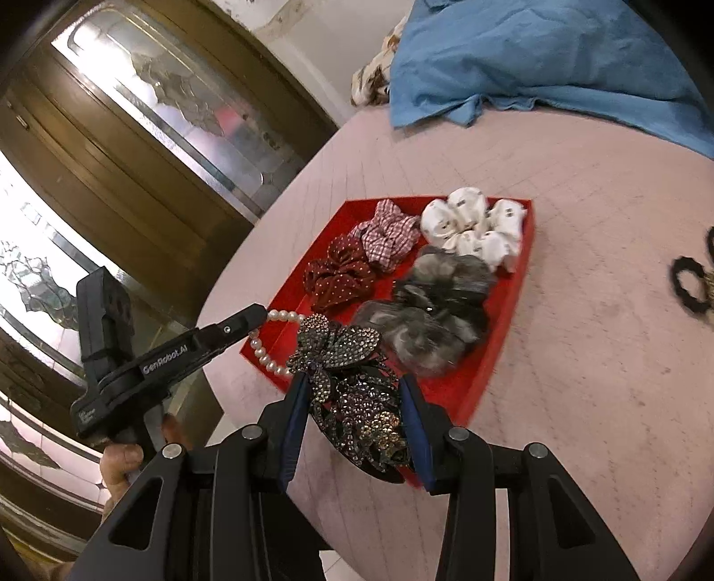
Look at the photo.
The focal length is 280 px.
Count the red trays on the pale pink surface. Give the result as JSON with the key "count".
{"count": 1}

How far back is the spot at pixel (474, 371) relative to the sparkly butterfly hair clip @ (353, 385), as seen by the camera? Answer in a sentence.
Seen from the camera, the spot at pixel (474, 371) lies further off than the sparkly butterfly hair clip @ (353, 385) by about 6.2 centimetres.

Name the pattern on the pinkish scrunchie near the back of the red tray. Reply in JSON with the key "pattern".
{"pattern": "checked"}

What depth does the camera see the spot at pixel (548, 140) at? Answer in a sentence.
Measured from the camera, the spot at pixel (548, 140) is 24.6 centimetres away.

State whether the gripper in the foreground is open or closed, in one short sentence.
The gripper is partly open, with its jaws on either side of a sparkly hair clip.

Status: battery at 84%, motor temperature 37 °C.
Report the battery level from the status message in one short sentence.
The battery is at 84%.

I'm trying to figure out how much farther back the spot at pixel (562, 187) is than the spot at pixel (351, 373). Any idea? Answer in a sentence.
Depth-wise, the spot at pixel (562, 187) exceeds the spot at pixel (351, 373) by 8.6 centimetres.

